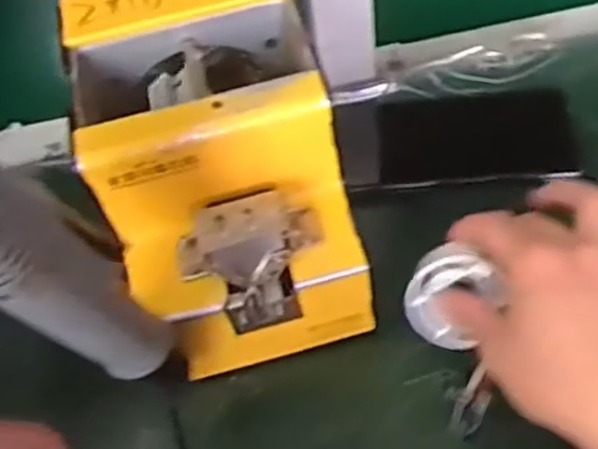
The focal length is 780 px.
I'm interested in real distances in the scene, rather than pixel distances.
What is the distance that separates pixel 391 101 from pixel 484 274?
0.600 feet

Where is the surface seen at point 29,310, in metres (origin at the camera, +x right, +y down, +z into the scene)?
(-0.098, 0.031, 0.291)

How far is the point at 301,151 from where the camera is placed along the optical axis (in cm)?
39.5

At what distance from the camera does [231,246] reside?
391mm

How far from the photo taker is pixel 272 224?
39.3 centimetres

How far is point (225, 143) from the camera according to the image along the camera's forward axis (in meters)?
0.380

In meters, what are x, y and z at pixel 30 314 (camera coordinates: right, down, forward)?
(-0.099, 0.033, 0.293)

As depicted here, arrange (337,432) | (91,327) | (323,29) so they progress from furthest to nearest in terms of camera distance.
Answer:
(323,29) → (337,432) → (91,327)

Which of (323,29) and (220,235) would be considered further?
(323,29)

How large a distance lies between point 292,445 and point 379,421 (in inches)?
1.99

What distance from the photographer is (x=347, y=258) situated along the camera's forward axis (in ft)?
1.326

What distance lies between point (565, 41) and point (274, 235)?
28.5 centimetres

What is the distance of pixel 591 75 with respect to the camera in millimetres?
532

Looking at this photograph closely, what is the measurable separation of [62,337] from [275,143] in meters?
0.137

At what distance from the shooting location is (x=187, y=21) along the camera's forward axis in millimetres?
425

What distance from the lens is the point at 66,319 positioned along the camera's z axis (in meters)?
0.310

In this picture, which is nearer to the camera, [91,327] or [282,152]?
[91,327]

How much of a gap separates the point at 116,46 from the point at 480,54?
0.256 meters

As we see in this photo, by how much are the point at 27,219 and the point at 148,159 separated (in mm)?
127

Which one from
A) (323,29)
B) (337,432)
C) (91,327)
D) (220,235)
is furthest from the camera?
(323,29)

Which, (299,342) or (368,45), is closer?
(299,342)

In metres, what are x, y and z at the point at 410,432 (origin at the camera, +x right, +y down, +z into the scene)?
(0.062, 0.114, 0.422)

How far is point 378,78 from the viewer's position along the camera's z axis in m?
0.563
